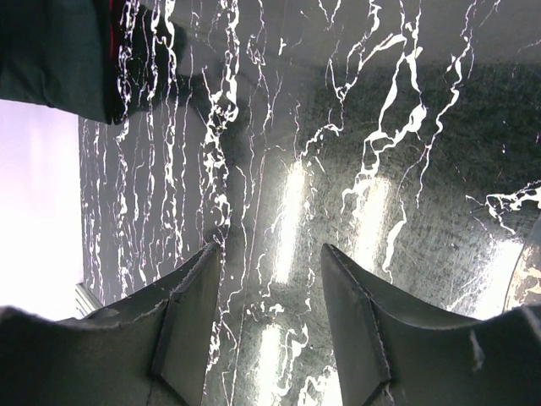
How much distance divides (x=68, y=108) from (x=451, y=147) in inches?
25.25

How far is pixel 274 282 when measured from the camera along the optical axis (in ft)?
1.263

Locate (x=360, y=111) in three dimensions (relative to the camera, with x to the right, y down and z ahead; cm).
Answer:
(7.5, -8.3, 28.7)

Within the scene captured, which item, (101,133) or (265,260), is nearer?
(265,260)

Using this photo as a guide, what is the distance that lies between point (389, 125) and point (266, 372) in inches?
12.93

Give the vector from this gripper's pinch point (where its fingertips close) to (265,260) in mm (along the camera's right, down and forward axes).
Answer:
(-8, 44, 241)

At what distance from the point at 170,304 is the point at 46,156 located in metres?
0.862

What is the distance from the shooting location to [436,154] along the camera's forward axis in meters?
0.249

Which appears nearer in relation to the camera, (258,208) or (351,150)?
(351,150)

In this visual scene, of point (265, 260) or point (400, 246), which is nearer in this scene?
point (400, 246)

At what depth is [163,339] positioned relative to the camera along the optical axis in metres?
0.073

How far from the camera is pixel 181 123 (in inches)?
18.52

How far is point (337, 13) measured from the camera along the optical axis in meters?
0.288

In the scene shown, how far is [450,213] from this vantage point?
0.248m

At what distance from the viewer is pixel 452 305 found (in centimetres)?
25.5

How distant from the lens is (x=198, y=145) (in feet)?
1.477

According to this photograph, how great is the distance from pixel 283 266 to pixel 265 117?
16.6 centimetres

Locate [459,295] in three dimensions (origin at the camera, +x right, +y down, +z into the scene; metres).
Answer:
(0.142, 0.068, 0.251)

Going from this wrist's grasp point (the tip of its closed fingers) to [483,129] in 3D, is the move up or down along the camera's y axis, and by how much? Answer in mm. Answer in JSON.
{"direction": "up", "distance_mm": 73}

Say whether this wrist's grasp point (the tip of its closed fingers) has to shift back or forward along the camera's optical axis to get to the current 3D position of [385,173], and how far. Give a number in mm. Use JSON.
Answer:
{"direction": "forward", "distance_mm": 129}

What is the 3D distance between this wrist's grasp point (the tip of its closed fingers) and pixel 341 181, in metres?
0.177

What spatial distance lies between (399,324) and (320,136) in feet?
0.891

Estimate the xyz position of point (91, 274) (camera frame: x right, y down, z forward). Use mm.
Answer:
(-453, 169, 817)

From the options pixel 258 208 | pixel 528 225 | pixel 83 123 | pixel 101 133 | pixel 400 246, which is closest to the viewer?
pixel 528 225

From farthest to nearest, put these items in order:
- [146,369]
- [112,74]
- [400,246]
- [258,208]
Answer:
[112,74] > [258,208] > [400,246] > [146,369]

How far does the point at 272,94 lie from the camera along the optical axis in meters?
0.351

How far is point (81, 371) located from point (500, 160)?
0.847ft
